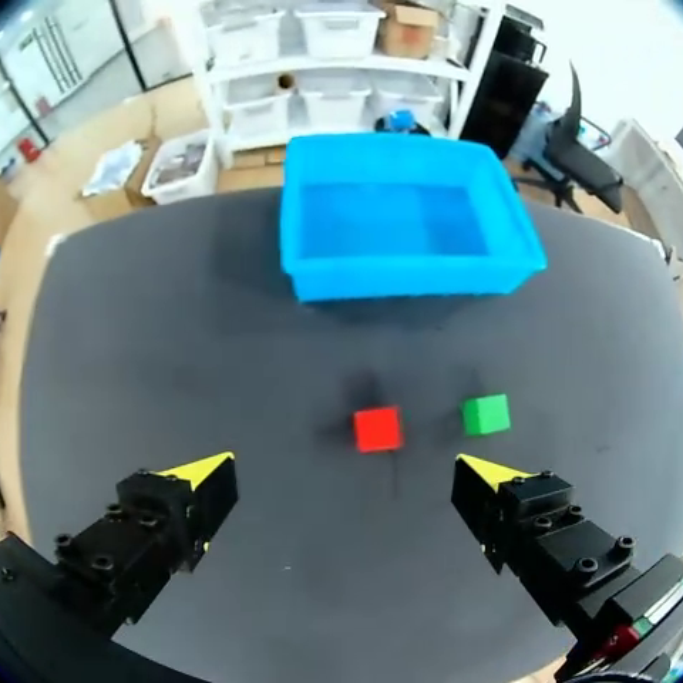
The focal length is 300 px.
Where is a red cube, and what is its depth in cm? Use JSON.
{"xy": [377, 426], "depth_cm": 21.9}
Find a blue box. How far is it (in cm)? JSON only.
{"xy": [407, 235], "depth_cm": 29.8}
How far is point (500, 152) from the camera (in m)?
1.291
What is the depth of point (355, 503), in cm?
22.8
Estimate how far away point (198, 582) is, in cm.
19.2
